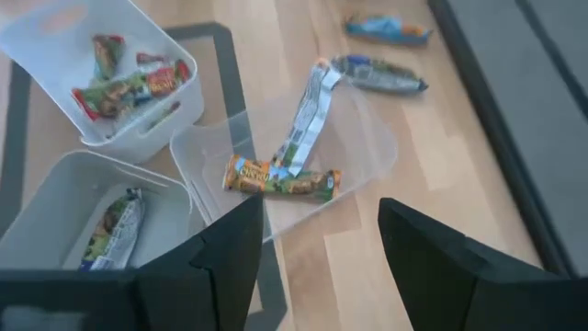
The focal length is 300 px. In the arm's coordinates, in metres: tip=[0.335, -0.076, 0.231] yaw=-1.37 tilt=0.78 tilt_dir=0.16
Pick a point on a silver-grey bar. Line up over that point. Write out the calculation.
Silver-grey bar: pixel (310, 116)
Where the gripper would land: (295, 268)
Offset right in the image: about 0.014 m
Offset up in the image: about 0.153 m
Image right, in the arm's axes = (cos(yaw), sin(yaw)) = (cos(-1.37), sin(-1.37)) = (0.199, -0.980)
Image up, in the arm's axes = (-sin(yaw), cos(yaw)) = (0.980, 0.199)
Move = offset right * image right + offset up * image up = 0.014 * (0.199, -0.980) + 0.153 * (0.980, 0.199) = (0.153, 0.017) m
Goal = tip + move = (0.335, -0.076) + (0.153, 0.017) = (0.488, -0.059) m
Length of the move = sqrt(0.153^2 + 0.017^2) = 0.154 m
Lined up to begin with (within 0.02 m)? 0.154 >= 0.02, so no
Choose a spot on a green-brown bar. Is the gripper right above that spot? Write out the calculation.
Green-brown bar: pixel (282, 178)
Where the gripper would land: (295, 268)
Offset right in the image: about -0.015 m
Offset up in the image: about 0.095 m
Image right, in the arm's axes = (cos(yaw), sin(yaw)) = (cos(-1.37), sin(-1.37)) = (0.199, -0.980)
Image up, in the arm's axes = (-sin(yaw), cos(yaw)) = (0.980, 0.199)
Move = offset right * image right + offset up * image up = -0.015 * (0.199, -0.980) + 0.095 * (0.980, 0.199) = (0.090, 0.034) m
Goal = tip + move = (0.335, -0.076) + (0.090, 0.034) = (0.425, -0.042) m
Length of the move = sqrt(0.090^2 + 0.034^2) = 0.096 m
Lined up (within 0.02 m)? 0.096 >= 0.02, so no
